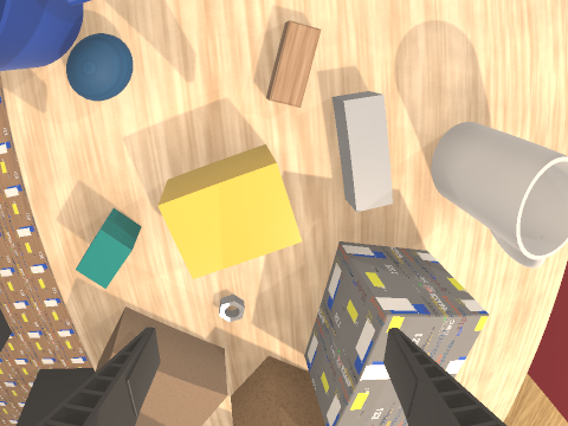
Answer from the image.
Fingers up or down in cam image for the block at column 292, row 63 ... up
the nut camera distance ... 31.0cm
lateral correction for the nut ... left
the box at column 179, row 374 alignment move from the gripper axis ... left 7.0cm / down 9.4cm
